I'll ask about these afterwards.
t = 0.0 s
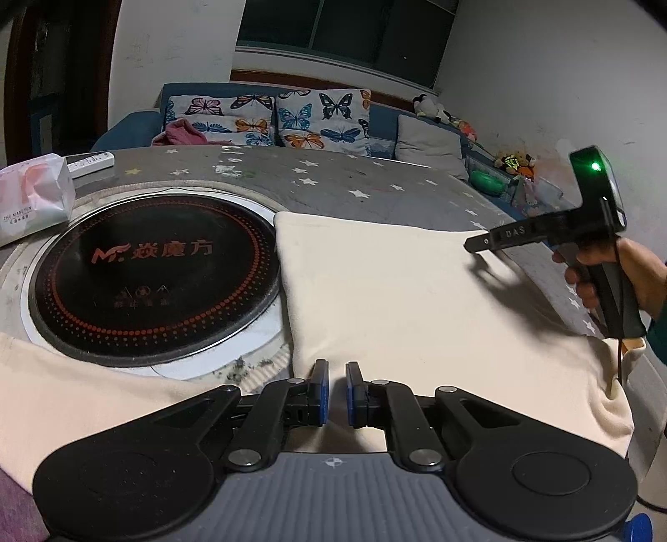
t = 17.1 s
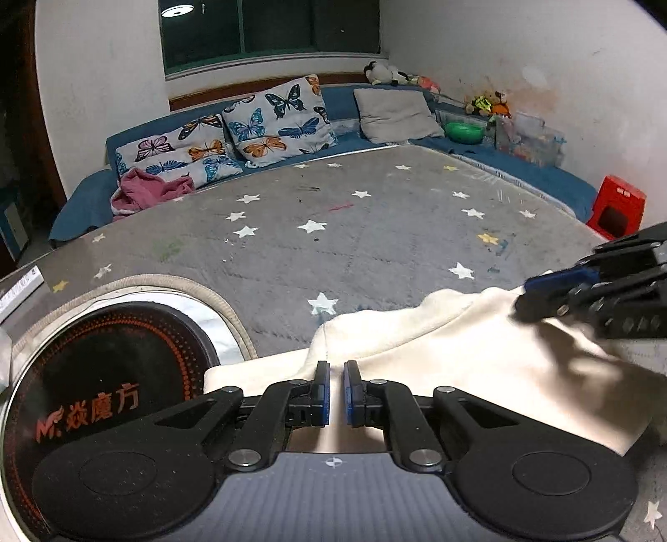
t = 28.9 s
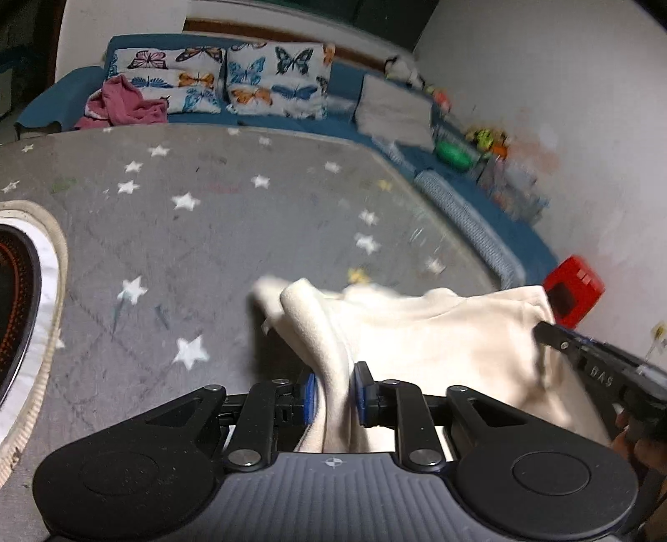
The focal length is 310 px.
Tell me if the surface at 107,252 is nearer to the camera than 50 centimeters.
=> yes
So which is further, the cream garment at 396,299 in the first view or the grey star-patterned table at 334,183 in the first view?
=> the grey star-patterned table
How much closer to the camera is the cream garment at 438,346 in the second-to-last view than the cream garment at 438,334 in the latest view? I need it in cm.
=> 6.0 centimeters
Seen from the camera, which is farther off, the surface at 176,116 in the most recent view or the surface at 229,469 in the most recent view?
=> the surface at 176,116 in the most recent view
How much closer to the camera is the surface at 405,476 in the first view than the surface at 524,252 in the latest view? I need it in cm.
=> 128.9 centimeters
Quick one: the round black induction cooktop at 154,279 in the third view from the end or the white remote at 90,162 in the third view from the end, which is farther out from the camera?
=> the white remote
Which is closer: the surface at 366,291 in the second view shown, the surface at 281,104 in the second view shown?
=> the surface at 366,291 in the second view shown
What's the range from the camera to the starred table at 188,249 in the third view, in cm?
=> roughly 23.6 centimeters
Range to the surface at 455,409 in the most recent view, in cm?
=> roughly 8.1 centimeters
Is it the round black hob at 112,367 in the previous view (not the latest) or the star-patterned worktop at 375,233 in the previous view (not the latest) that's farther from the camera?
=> the star-patterned worktop
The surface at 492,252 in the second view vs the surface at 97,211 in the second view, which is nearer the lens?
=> the surface at 492,252 in the second view
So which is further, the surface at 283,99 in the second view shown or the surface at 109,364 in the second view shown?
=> the surface at 283,99 in the second view shown
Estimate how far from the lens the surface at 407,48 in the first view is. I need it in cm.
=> roughly 223.8 centimeters
